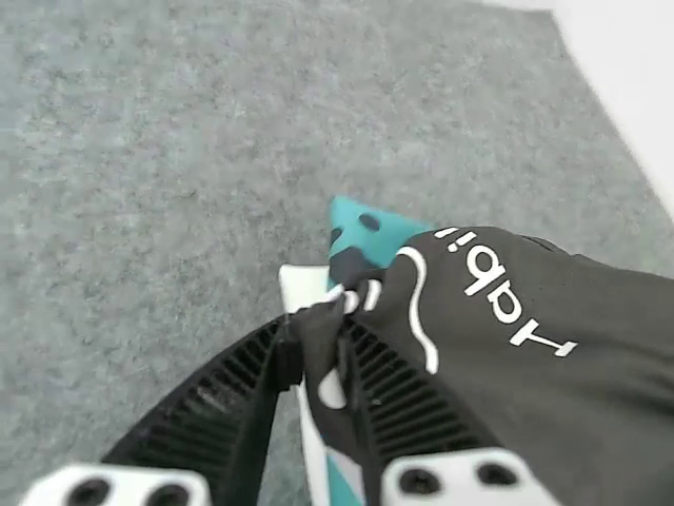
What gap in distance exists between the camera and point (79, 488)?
0.230 ft

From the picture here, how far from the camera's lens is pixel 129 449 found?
0.083m

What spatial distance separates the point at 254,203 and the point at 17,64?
150 mm

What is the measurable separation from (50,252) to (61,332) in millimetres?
41

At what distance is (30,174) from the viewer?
0.238 meters

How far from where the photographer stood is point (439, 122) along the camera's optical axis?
16.02 inches

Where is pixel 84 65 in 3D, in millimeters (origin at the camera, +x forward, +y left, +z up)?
(284, 149, 112)

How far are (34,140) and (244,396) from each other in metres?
0.221

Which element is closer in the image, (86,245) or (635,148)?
(86,245)

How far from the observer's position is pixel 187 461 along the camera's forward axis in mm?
82

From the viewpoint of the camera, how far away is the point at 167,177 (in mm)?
272

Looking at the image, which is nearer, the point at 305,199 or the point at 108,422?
the point at 108,422

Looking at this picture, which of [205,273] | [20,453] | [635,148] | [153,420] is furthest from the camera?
[635,148]

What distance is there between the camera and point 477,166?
1.312 ft

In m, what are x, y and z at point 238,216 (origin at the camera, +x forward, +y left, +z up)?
(0.279, 0.057, 0.023)

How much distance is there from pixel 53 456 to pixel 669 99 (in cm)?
55.1

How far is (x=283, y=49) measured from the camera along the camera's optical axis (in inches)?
14.42
